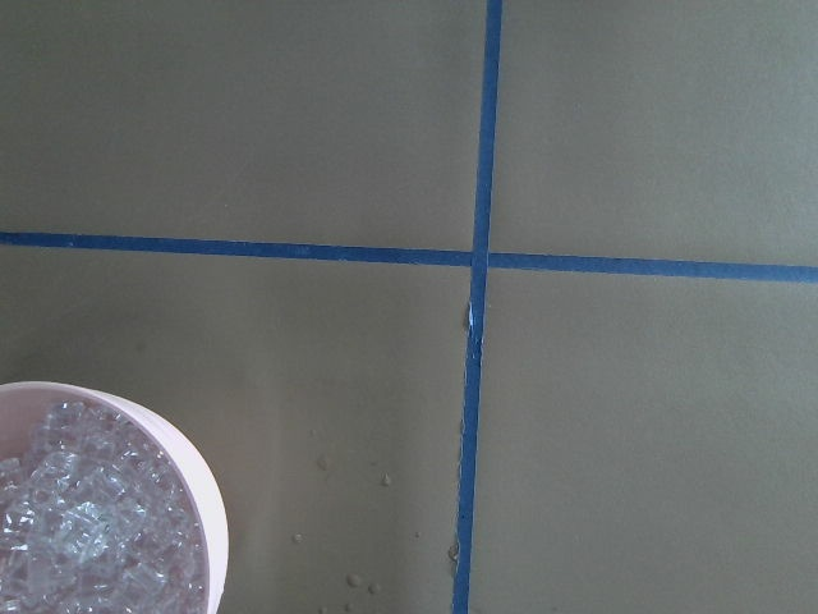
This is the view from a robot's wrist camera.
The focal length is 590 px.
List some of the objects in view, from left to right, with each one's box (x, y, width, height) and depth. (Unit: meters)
1. pink bowl: [0, 381, 229, 233], 0.347 m
2. clear plastic piece: [0, 402, 207, 212], 0.359 m

